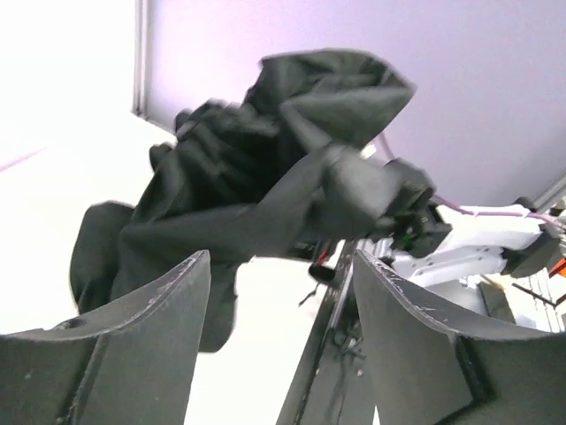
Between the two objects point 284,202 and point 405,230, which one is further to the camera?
point 405,230

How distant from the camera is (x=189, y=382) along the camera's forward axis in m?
0.115

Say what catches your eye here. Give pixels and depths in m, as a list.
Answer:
- umbrella (265,177): 0.334 m

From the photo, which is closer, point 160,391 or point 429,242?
point 160,391

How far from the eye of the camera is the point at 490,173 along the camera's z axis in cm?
75.8

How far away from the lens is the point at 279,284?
0.718 m

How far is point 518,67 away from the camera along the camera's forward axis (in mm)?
626

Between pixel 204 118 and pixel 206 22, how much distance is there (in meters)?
0.582

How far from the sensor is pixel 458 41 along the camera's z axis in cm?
63.6

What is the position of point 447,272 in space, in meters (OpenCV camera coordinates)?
(0.286, 0.109, 0.603)

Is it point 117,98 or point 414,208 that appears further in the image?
point 117,98

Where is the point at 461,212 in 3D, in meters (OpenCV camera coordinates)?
(0.268, 0.004, 0.525)

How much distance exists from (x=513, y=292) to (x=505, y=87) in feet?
1.812

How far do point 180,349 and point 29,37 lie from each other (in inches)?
29.83

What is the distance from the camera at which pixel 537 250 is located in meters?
0.557

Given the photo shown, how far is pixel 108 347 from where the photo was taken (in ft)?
0.207

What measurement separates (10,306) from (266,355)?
412 millimetres

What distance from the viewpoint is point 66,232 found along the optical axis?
0.645 m
